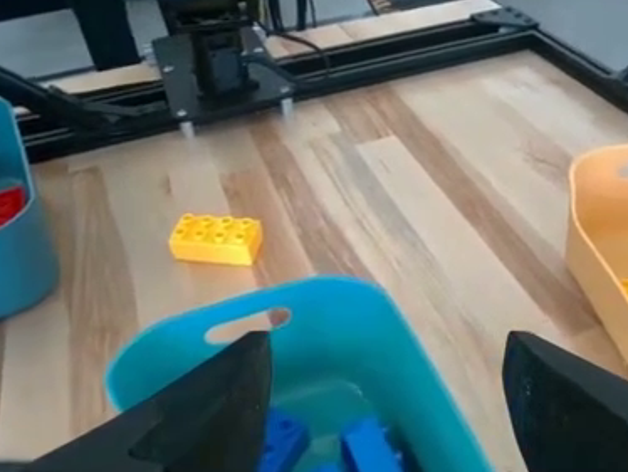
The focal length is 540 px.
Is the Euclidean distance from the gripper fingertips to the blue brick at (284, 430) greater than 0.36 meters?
no

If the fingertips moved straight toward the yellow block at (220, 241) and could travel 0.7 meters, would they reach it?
yes

